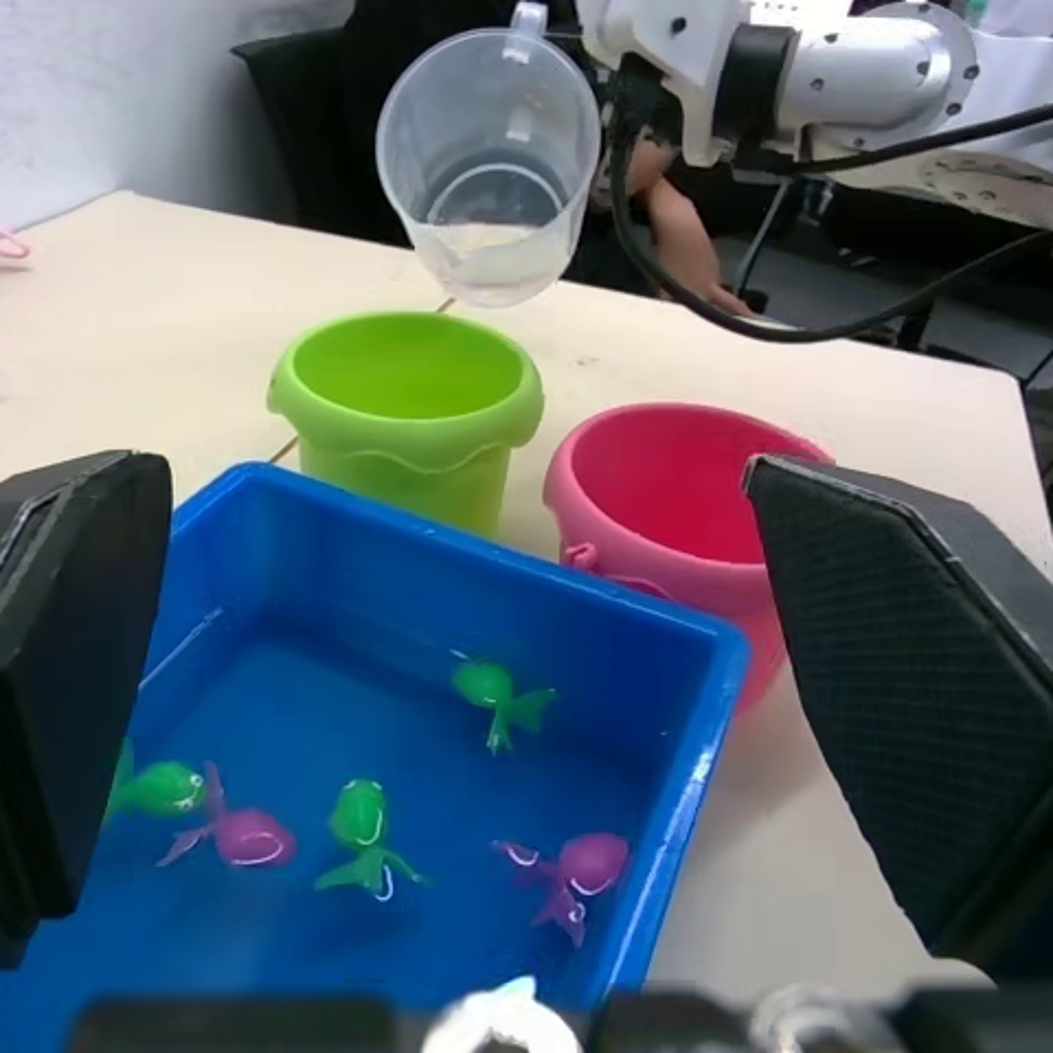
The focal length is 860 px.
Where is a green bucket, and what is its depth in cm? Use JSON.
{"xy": [398, 422], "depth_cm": 32.2}
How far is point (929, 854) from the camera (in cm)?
6.8
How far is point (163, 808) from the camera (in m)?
0.268
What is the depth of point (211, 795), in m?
0.281
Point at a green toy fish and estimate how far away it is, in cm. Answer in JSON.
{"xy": [358, 823], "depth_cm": 26.7}
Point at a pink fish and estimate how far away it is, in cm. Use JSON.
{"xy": [586, 867], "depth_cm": 26.0}
